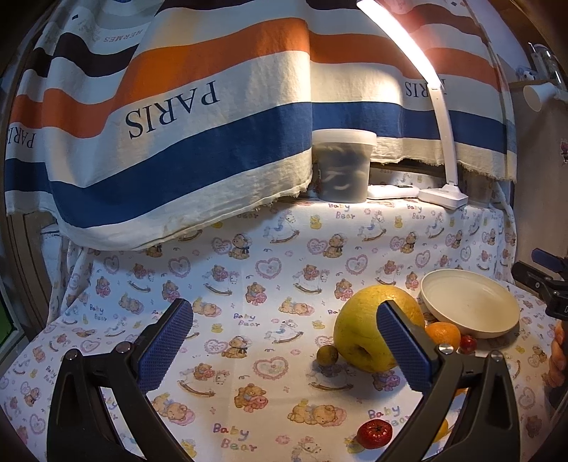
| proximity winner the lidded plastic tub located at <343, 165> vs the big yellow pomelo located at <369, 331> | The big yellow pomelo. |
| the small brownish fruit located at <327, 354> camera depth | 19.0 cm. |
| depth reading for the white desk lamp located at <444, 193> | 30.9 cm. |
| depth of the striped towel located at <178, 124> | 21.3 cm. |
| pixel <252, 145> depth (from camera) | 23.2 cm. |
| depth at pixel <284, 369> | 19.4 cm. |
